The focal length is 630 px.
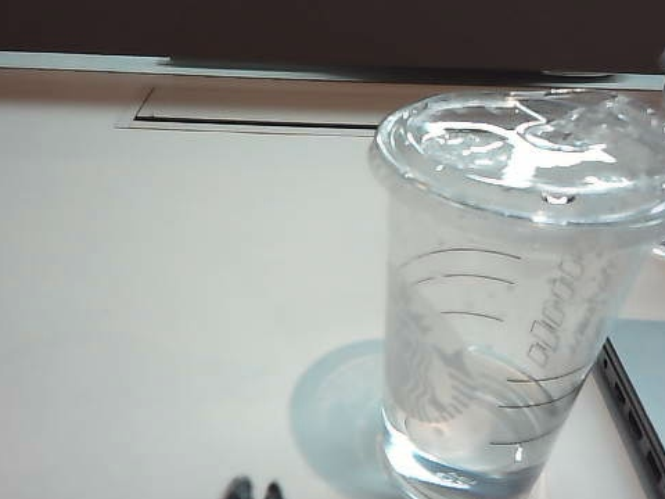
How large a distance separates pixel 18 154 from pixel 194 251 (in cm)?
21.1

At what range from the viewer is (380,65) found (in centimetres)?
69.1

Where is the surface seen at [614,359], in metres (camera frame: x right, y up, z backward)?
(0.138, -0.054, -0.313)

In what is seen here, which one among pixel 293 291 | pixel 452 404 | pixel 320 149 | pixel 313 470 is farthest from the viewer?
pixel 320 149

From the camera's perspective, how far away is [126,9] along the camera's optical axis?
0.66 meters

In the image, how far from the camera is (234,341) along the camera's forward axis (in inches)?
13.13

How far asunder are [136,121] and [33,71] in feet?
0.64

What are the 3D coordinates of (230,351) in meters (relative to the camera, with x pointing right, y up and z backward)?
(-0.053, -0.053, -0.327)

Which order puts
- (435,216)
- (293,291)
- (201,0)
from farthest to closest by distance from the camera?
(201,0) → (293,291) → (435,216)

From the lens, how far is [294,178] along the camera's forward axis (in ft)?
1.65

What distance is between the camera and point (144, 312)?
350mm

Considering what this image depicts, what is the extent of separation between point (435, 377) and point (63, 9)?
622mm

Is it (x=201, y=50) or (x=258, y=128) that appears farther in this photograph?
(x=201, y=50)

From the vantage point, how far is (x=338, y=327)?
348 mm

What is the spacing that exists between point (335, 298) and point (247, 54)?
407mm

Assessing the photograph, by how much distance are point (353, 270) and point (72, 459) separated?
0.20m

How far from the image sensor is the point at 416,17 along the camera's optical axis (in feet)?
2.16

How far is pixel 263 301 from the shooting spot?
1.196 ft

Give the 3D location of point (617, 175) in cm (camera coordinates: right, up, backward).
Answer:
(8.2, 2.1, -18.5)

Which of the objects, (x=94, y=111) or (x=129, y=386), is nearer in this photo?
(x=129, y=386)

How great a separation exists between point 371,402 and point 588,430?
10.0cm

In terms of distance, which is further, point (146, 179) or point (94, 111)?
point (94, 111)

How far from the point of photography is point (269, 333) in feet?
1.12
